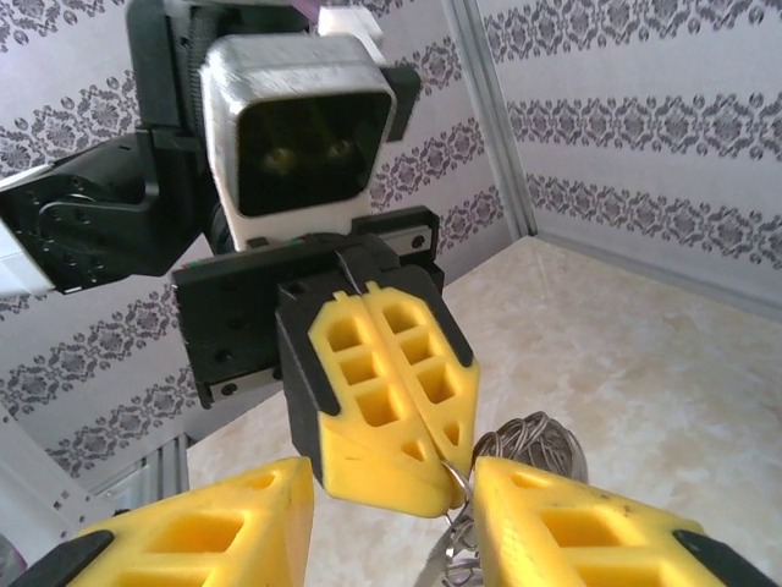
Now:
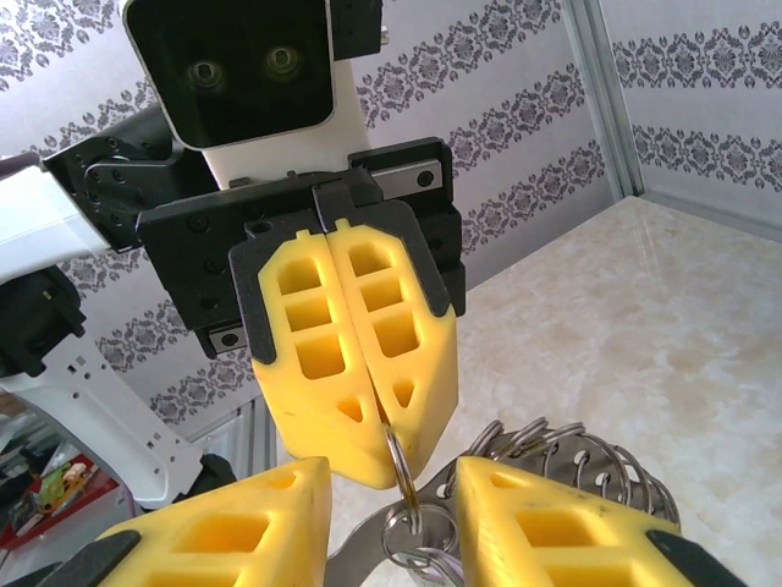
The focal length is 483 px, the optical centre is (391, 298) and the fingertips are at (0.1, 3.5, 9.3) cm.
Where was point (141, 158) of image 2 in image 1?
[108, 199]
